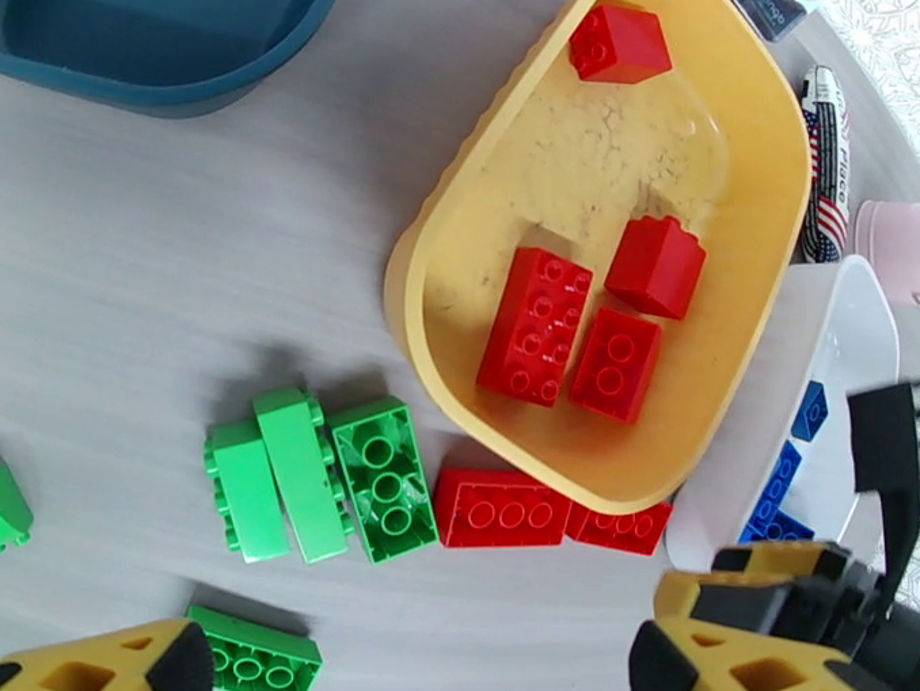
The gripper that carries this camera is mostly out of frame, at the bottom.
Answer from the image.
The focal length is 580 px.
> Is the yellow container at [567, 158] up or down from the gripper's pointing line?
Go up.
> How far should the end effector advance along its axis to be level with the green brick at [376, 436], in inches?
Still 5.2 in.
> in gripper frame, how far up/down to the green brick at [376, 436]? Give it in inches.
It's 1.4 in down.
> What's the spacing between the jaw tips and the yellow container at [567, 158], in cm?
Distance is 23.7 cm.
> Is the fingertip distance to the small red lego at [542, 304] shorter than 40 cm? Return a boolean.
true
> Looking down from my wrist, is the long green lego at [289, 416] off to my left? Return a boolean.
true
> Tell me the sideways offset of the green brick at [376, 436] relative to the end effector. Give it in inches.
0.5 in to the left.
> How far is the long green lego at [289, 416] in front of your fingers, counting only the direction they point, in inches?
The long green lego at [289, 416]: 4.6 in.
